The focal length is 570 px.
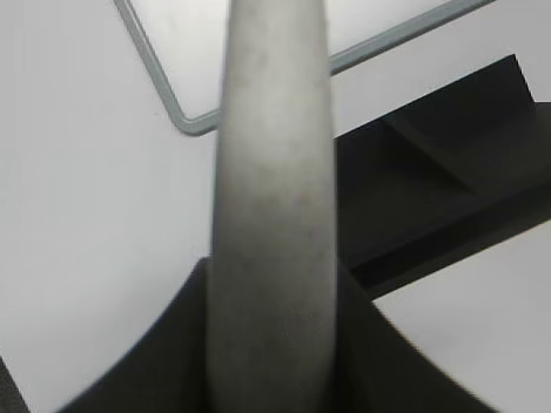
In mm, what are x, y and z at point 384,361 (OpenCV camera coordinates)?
(15, 21, 81)

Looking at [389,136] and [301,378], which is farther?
[389,136]

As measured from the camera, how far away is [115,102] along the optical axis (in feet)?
1.051

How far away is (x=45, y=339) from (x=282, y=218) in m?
0.309

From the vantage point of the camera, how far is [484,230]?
8.24 inches

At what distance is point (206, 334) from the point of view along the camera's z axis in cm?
8.9

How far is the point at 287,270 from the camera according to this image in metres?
0.077

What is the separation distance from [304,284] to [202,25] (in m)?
0.258

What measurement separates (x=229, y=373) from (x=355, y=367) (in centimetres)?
1.7

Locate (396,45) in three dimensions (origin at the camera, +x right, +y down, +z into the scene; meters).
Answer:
(0.067, -0.089, 0.316)

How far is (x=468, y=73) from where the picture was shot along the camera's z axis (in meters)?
0.320

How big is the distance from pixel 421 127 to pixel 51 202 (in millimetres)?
214

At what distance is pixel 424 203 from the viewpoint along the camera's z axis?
0.767 feet

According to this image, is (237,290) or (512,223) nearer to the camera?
(237,290)

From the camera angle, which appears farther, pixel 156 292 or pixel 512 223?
pixel 156 292

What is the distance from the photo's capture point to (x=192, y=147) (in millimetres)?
325

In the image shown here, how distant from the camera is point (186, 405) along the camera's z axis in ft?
0.236

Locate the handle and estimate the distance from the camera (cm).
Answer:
[274, 158], 7.6 cm
